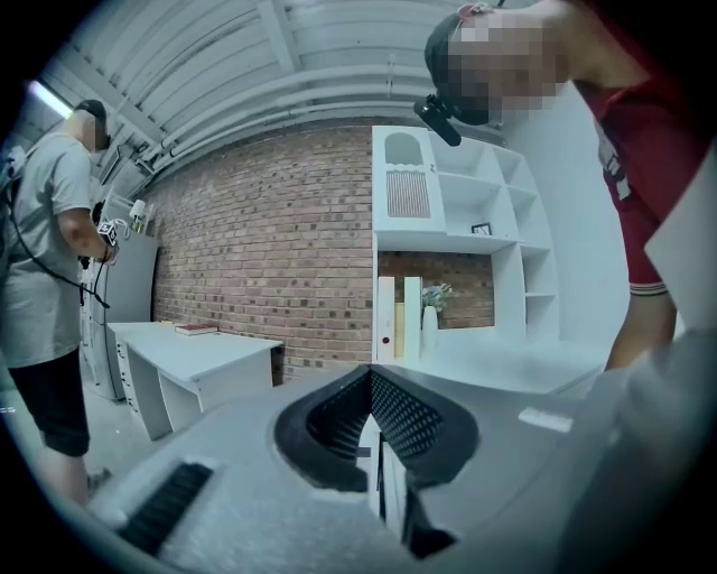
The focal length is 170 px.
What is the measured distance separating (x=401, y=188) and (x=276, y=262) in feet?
2.743

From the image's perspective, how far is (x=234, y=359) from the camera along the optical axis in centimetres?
55.2

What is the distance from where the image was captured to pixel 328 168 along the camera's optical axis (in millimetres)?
1063

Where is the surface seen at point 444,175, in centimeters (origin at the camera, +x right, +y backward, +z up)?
(40.4, -69.8, 54.1)

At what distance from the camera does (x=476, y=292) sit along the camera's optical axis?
92.7 cm

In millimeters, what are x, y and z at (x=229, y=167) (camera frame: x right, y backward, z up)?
(-1233, -1139, 1094)

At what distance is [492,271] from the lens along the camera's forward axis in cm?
93.3

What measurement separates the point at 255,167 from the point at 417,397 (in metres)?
1.730

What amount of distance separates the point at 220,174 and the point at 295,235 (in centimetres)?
116.9

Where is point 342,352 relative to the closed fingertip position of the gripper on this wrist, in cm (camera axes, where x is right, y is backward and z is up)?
(-12.0, -80.7, -32.9)

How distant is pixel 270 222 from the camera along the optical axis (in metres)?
1.035

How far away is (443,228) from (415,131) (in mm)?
603

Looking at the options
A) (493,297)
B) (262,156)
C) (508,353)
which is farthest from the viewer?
(262,156)

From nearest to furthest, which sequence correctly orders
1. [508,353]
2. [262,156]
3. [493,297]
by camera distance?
[508,353]
[493,297]
[262,156]

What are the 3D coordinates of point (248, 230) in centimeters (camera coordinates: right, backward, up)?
(-80.8, -104.0, 39.1)

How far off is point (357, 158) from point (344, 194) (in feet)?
1.107

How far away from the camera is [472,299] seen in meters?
0.923

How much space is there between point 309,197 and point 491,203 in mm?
1138

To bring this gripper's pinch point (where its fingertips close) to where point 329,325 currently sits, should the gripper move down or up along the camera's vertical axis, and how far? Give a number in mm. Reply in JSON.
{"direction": "down", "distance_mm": 177}

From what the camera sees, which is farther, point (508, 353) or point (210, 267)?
point (210, 267)

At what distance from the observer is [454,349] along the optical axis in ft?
2.669

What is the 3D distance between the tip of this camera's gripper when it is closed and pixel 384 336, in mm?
519

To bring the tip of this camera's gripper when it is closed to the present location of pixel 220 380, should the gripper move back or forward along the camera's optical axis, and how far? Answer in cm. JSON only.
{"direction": "forward", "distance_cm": 35.0}

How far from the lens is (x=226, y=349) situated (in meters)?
0.647

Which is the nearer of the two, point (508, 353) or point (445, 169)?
point (508, 353)

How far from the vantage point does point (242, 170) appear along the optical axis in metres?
1.117

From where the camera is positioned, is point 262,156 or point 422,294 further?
point 262,156
